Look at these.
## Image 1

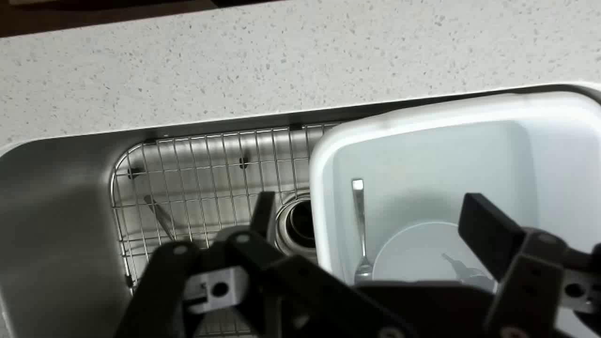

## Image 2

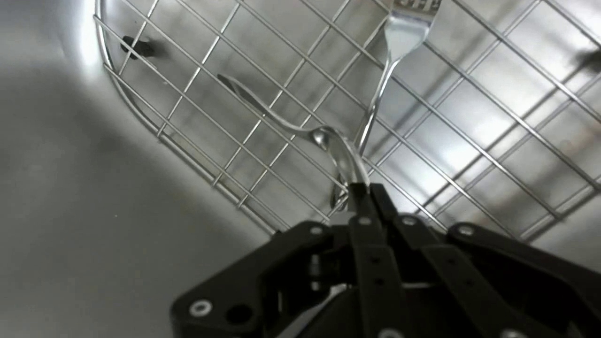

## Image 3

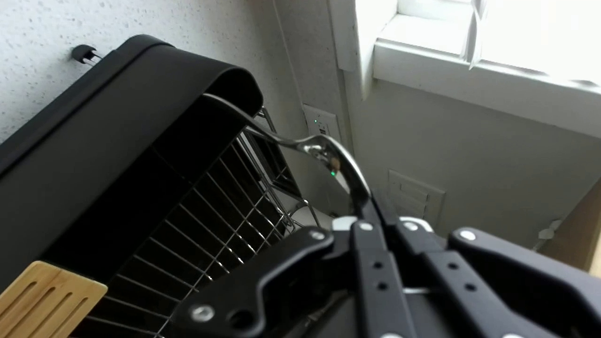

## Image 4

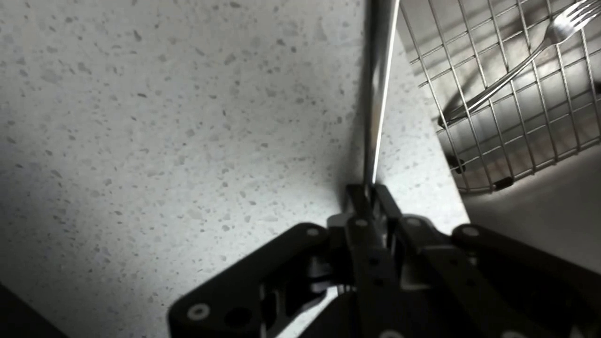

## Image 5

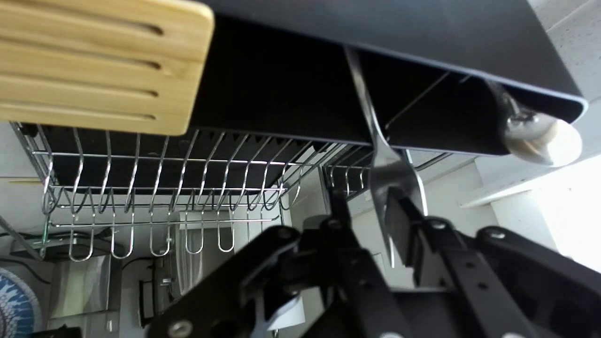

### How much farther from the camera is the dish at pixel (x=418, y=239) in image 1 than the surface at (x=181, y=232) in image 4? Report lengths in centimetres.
34.4

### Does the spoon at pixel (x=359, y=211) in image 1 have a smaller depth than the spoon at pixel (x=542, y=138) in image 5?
no

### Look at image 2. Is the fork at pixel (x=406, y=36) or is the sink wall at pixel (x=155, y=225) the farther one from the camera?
sink wall

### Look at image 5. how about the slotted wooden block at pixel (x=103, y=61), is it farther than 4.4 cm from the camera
yes

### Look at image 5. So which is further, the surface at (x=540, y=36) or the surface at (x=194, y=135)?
surface at (x=194, y=135)

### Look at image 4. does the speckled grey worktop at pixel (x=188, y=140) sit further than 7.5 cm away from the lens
yes

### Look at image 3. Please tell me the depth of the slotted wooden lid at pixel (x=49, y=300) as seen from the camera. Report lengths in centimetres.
22.0

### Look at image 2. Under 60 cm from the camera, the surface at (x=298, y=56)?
yes

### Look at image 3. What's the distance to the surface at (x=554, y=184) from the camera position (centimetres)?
51.8

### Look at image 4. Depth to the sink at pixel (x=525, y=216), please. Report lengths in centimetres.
40.6

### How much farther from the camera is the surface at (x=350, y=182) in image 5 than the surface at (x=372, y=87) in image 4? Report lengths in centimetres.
33.9

